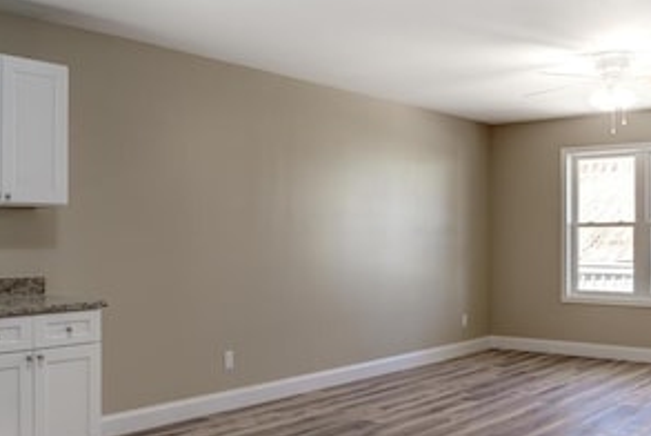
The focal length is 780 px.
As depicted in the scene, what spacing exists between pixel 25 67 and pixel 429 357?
4.85m

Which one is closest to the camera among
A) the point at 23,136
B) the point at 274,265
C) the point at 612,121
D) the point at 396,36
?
the point at 23,136

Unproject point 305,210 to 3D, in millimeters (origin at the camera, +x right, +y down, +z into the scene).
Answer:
(-162, -58, 6254)

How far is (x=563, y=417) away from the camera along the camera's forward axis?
5330 millimetres

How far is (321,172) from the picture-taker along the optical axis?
6414 millimetres

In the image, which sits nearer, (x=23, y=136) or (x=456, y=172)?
(x=23, y=136)

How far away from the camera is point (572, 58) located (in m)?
5.58

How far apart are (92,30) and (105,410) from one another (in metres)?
2.32

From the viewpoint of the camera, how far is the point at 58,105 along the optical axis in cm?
428

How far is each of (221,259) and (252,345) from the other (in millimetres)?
715

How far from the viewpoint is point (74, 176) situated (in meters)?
4.64

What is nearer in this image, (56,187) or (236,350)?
(56,187)

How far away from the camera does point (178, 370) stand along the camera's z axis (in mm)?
5194

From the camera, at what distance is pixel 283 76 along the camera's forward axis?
610 cm

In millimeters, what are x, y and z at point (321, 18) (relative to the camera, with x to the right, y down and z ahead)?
(-27, -1160, 4604)

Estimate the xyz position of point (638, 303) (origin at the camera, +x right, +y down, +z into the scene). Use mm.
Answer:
(3106, 855, 7751)

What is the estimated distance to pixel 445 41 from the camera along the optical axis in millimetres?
5091

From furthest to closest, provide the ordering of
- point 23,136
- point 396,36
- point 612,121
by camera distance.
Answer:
point 612,121 → point 396,36 → point 23,136

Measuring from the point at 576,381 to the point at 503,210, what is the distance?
8.32 feet

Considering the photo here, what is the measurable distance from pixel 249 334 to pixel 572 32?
3.02 m

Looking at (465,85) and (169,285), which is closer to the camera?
(169,285)

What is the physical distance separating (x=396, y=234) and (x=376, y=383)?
147 centimetres

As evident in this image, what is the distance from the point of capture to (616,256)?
315 inches
